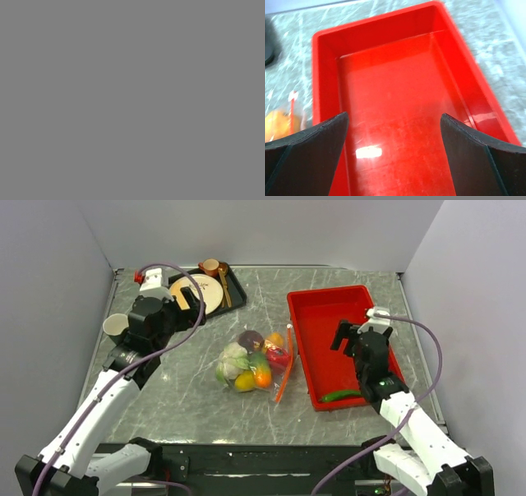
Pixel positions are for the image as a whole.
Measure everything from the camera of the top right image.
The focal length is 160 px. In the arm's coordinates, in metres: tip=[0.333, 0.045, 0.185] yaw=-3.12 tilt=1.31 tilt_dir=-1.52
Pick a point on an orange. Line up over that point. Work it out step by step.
Orange: pixel (277, 123)
Where the gripper would land: (407, 144)
Offset right in the image ≈ -0.208 m
Offset up in the image ≈ 0.023 m
Image right, in the arm's axes = (cos(yaw), sin(yaw)) = (cos(-3.12), sin(-3.12)) = (-1.000, -0.022)
Image up, in the arm's axes = (-sin(yaw), cos(yaw)) = (0.022, -1.000)
Move = offset right · image right + offset up · image up = -0.208 · (-1.000, -0.022) + 0.023 · (0.022, -1.000) = (0.209, -0.018) m
Goal = tip + move = (0.333, 0.045) + (0.209, -0.018) = (0.542, 0.027) m
Distance to move = √(0.209² + (-0.018)²) = 0.210 m
Lined up to begin with (within 0.02 m)? 0.210 ≥ 0.02, so no
